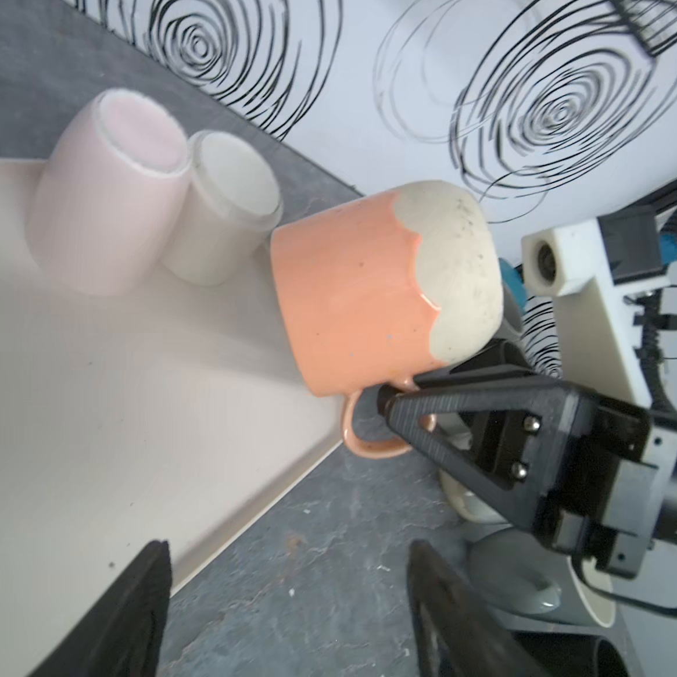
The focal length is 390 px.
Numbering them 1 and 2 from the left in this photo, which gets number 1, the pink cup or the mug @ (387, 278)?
the pink cup
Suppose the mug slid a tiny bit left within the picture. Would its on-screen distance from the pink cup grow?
no
